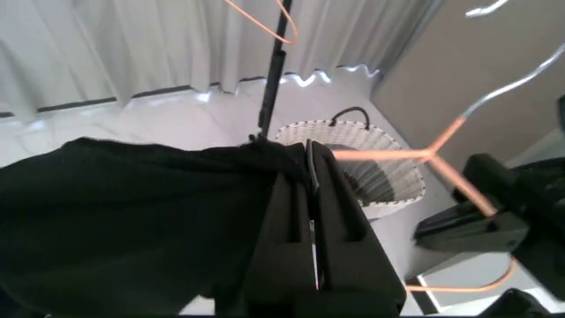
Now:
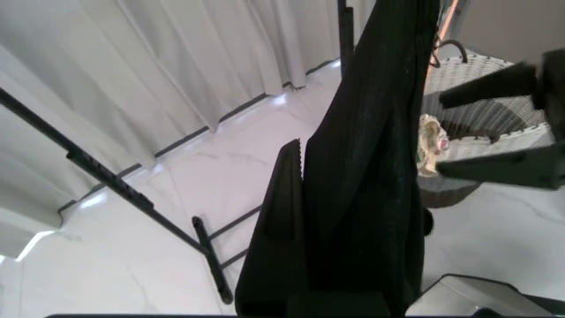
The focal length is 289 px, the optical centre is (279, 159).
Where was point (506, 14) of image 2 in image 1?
[412, 96]
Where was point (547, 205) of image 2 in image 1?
[392, 260]
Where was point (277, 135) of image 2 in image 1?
[189, 132]
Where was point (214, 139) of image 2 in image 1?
[121, 113]
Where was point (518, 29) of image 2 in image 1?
[416, 111]
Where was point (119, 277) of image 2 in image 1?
out of view
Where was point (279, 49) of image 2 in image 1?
[218, 48]
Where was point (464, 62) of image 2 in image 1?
[366, 129]
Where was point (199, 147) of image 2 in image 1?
[98, 116]
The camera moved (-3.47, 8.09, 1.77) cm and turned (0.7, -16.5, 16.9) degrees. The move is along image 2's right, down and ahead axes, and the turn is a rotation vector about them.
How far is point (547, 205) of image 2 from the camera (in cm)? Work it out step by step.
Match in image 1: (392, 260)
Lens distortion: small
Without the rotation = (392, 260) rotated by (-0.7, 16.5, -16.9) degrees = (536, 226)
Shift in y = 226 - 205 = 21 px
Pixels from centre = 226 - 159 = 67 px
Depth = (focal length * move down - pixels from centre * move ahead) / shift = (289 * 8.09 - 67 * 1.77) / 21 = (2338.01 - 118.59) / 21 = 2219.42 / 21 = 105.7 cm
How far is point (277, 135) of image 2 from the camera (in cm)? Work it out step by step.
Match in image 1: (189, 132)
Lens distortion: small
Without the rotation = (189, 132) rotated by (-0.7, 16.5, -16.9) degrees = (271, 151)
Shift in y = 151 - 135 = 16 px
Pixels from centre = 151 - 159 = -8 px
Depth = (focal length * move down - pixels from centre * move ahead) / shift = (289 * 8.09 - (-8) * 1.77) / 16 = (2338.01 - (-14.16)) / 16 = 2352.17 / 16 = 147.0 cm
